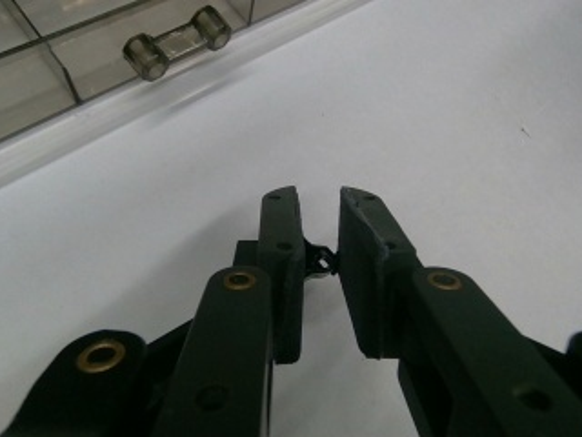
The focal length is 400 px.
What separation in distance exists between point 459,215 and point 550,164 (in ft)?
0.18

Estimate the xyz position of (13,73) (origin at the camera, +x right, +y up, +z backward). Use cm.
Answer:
(-7.7, 4.0, -10.8)

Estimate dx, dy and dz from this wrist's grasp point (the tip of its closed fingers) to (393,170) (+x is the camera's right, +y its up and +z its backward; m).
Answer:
(0.029, 0.026, -0.037)

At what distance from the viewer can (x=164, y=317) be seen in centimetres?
11.5

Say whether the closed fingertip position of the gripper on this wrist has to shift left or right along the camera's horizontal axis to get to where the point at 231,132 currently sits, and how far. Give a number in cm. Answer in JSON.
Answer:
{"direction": "left", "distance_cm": 3.1}

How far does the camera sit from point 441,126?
0.533ft

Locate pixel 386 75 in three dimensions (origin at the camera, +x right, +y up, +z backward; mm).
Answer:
(40, 60, -166)

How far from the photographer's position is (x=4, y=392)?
0.330ft

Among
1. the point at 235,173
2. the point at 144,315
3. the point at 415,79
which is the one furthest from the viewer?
the point at 415,79

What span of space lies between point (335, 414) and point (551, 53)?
0.647ft

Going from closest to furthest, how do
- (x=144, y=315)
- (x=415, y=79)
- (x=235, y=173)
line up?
(x=144, y=315) < (x=235, y=173) < (x=415, y=79)

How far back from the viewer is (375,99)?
0.16m

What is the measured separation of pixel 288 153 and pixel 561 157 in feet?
0.40

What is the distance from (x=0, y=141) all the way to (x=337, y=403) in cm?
13.1

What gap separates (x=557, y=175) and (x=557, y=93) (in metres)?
0.05

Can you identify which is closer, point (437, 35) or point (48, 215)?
point (48, 215)

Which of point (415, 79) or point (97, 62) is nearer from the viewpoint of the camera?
point (97, 62)

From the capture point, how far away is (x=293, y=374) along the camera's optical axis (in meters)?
0.12

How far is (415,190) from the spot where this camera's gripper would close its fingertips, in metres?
0.05

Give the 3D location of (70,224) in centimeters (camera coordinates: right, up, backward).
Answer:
(-6.7, -0.2, -11.9)

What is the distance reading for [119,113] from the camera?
13.5 centimetres

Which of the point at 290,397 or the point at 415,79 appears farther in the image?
the point at 415,79

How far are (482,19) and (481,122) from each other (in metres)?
0.06

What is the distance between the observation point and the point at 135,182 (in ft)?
0.42

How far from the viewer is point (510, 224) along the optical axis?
0.500ft

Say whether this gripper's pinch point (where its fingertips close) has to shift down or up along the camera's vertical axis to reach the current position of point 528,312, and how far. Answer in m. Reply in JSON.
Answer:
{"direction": "down", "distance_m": 0.026}

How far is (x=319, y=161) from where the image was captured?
144 mm
